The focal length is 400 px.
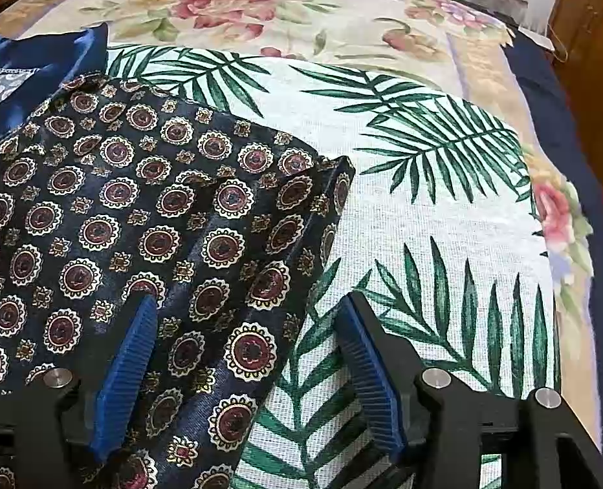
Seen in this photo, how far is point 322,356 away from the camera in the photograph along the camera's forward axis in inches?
4.95

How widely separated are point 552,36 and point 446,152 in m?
2.088

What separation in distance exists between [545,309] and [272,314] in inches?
4.43

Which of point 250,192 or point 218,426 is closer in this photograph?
point 218,426

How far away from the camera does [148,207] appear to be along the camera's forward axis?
147mm

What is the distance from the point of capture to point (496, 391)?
12.3cm

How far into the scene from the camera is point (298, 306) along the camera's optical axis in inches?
4.74

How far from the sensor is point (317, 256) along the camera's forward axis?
0.131 metres

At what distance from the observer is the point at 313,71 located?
210mm

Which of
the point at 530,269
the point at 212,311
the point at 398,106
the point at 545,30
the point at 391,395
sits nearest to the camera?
the point at 391,395

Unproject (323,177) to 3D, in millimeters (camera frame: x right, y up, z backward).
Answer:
(9, 25, -152)

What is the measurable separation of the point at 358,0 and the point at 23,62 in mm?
983

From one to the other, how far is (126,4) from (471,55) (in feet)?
2.838

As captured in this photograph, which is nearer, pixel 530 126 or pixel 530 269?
pixel 530 269

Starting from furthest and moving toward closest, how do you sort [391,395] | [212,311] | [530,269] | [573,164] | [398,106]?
[573,164]
[398,106]
[530,269]
[212,311]
[391,395]

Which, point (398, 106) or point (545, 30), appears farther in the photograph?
point (545, 30)

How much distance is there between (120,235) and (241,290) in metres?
0.051

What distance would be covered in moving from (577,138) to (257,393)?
0.927 meters

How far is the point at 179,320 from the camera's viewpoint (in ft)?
0.404

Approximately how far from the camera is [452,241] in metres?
0.159

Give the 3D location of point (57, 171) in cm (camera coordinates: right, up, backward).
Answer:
(-10.2, 2.9, -14.7)

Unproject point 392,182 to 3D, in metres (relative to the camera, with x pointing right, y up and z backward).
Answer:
(0.040, 0.026, -0.172)

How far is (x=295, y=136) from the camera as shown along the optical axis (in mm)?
171
